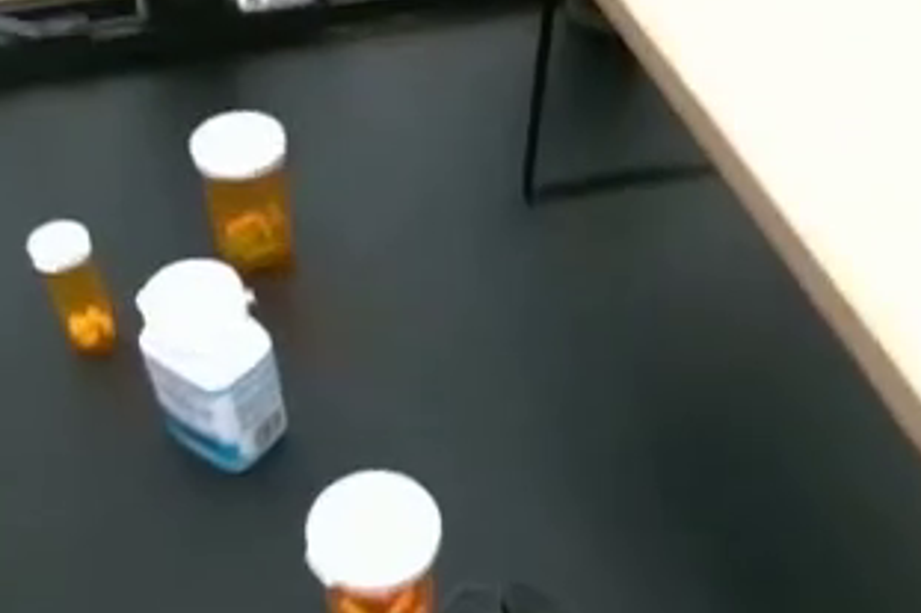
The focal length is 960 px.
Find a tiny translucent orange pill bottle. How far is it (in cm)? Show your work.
Pixel: (57, 241)
Opposite edges: (52, 224), (94, 354)
Apparent span = sqrt((94 - 52)**2 + (354 - 224)**2) = 137 px
Actual span ~ 6.4 cm
Distance from the camera = focal length * actual span / apparent span = 960 * 6.4 / 137 = 44.8 cm
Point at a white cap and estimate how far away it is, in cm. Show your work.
Pixel: (374, 522)
Opposite edges: (306, 531), (439, 531)
Apparent span = 439 - 306 = 133 px
Actual span ~ 4.5 cm
Distance from the camera = focal length * actual span / apparent span = 960 * 4.5 / 133 = 32.5 cm
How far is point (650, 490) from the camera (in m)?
0.41
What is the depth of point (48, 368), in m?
0.46
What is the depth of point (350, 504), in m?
0.33
